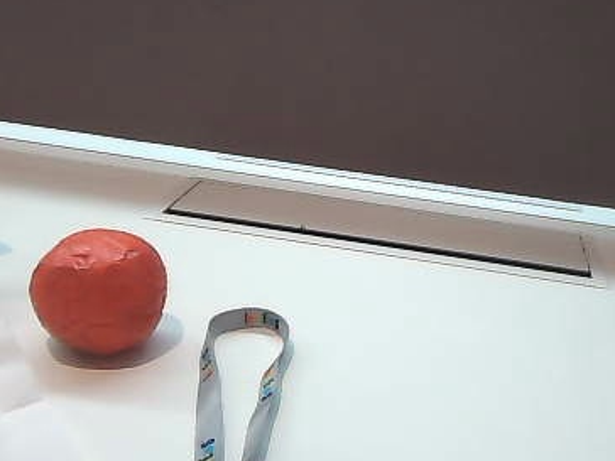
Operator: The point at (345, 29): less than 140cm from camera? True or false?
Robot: True
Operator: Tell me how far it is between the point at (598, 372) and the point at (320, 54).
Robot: Somewhere around 38.8cm.
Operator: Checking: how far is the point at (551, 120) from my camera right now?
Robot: The depth is 68.7cm.
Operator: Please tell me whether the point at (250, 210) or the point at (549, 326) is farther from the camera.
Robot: The point at (250, 210) is farther.
